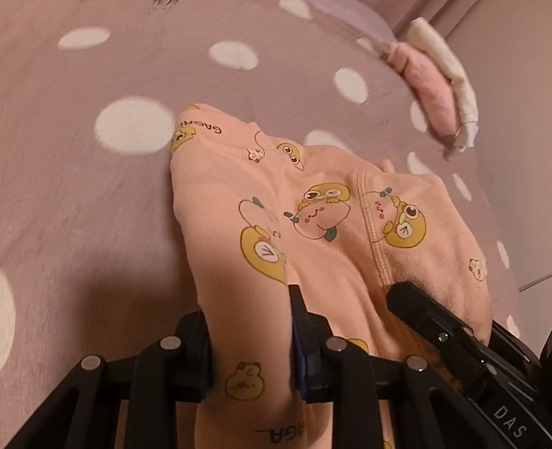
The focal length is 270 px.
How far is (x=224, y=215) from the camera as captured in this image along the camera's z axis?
0.112 m

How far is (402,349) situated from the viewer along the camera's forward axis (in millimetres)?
127

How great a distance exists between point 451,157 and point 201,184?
2.064 feet

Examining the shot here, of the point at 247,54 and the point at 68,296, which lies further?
the point at 247,54

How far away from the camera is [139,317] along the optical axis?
12.5cm

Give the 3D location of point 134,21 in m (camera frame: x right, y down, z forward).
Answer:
(-0.183, -0.274, 0.243)

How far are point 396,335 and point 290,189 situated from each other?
0.112 metres

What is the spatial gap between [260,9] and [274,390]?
460 millimetres

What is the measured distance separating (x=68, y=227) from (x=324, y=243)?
0.156 meters

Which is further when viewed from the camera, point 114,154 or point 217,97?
point 217,97

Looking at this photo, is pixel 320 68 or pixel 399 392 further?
pixel 320 68

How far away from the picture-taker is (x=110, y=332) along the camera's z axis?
113 millimetres

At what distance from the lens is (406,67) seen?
1.381 ft

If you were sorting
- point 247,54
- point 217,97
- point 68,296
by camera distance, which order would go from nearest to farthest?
point 68,296 < point 217,97 < point 247,54

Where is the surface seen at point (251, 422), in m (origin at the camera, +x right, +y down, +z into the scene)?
(-0.006, 0.062, 0.067)

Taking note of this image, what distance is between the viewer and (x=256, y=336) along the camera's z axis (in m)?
0.079

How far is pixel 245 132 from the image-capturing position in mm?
174

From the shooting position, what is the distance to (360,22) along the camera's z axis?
669mm

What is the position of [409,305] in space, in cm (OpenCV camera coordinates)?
(6.6, 3.9, 11.7)

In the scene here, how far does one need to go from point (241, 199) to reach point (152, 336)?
0.284ft

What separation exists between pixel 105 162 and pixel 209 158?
89 mm

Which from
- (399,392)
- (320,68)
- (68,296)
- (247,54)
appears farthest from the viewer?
(320,68)

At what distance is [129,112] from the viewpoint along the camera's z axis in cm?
18.9
